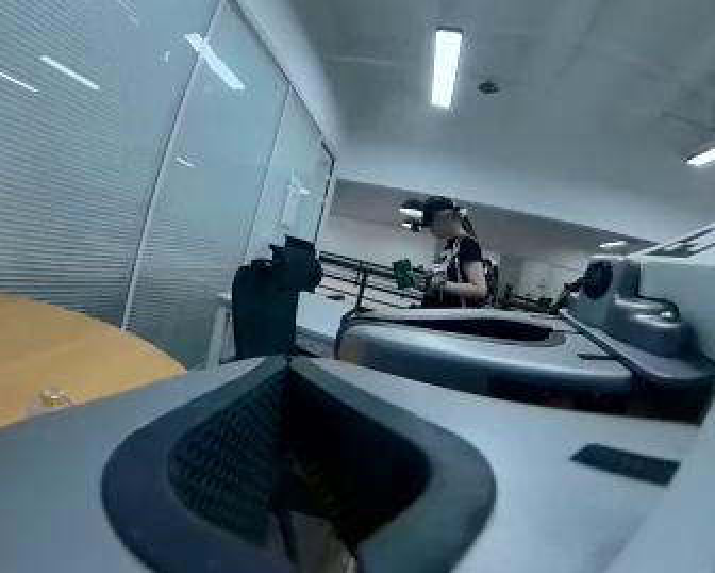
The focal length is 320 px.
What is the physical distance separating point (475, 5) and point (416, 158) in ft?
6.601

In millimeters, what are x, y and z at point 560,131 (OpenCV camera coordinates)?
(2835, -1903, 3786)

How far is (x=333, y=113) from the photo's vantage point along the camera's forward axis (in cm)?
323.7

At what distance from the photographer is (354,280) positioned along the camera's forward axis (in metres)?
4.492

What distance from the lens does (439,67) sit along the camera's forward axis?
2.289 m

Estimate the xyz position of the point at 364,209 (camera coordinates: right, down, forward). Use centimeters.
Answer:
(13.5, -117.9, 494.8)

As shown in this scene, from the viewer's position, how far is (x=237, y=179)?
183.5 centimetres

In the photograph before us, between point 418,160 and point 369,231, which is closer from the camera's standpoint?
point 418,160

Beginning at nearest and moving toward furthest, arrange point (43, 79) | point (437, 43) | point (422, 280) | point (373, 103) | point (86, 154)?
point (43, 79) < point (86, 154) < point (422, 280) < point (437, 43) < point (373, 103)

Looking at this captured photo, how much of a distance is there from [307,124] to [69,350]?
8.715 feet

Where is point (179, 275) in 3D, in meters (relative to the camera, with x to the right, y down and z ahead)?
(-0.952, -0.024, 1.584)

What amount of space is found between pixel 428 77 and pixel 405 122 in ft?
2.258

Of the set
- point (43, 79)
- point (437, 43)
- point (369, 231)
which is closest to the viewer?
point (43, 79)

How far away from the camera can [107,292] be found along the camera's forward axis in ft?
3.735

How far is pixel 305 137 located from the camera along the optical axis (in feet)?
8.869

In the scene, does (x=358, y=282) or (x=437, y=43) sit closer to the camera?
(x=437, y=43)

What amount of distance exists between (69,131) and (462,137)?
4216 millimetres

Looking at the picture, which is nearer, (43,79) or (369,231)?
(43,79)

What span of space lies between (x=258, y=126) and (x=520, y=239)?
4.593 m

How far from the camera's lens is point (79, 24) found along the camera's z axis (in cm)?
56.0

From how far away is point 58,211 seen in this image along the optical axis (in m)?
0.793

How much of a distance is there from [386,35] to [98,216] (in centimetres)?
317.1

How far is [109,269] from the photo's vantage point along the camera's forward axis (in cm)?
111.0
